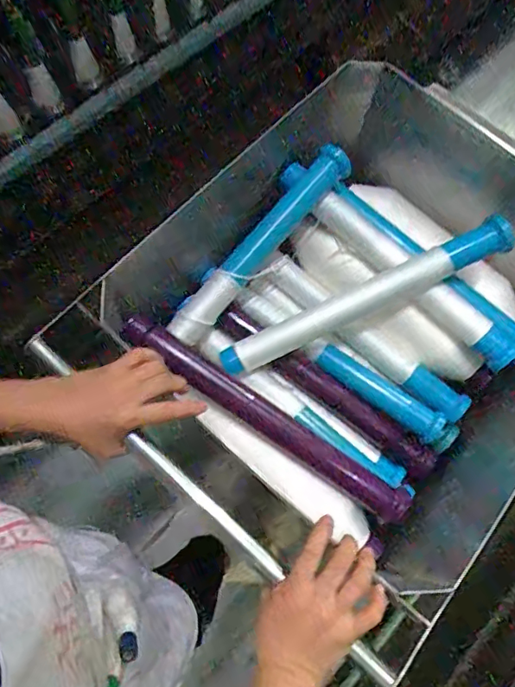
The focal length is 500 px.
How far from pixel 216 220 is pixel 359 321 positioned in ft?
0.879

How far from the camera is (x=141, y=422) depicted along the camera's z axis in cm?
50.3

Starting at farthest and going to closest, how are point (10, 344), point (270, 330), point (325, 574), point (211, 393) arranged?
1. point (270, 330)
2. point (211, 393)
3. point (10, 344)
4. point (325, 574)

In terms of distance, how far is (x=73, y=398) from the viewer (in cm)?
47.8

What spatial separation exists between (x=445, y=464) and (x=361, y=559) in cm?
33.3

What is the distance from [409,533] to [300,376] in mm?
261

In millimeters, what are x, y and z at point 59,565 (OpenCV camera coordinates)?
(-145, 162, 369)

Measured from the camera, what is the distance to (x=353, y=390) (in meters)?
0.785

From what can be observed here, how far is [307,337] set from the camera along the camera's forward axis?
73.6 cm

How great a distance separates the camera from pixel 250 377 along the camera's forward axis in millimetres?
750

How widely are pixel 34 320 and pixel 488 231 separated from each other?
58.4 cm

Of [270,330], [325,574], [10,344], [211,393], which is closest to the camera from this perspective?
[325,574]

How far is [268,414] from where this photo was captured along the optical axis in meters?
0.681

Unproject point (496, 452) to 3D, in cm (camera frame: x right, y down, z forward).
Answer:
(35.3, 16.1, 74.5)

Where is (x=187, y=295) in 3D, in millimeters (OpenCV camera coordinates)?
(-97, -67, 704)

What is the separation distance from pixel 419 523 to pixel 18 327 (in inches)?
21.38

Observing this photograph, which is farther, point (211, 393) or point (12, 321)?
point (211, 393)

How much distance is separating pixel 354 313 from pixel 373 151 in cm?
29.4

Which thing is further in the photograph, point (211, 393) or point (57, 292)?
point (211, 393)

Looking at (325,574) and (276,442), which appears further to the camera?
(276,442)

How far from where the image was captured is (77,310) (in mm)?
526

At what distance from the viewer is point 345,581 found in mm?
469

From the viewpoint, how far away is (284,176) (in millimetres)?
705
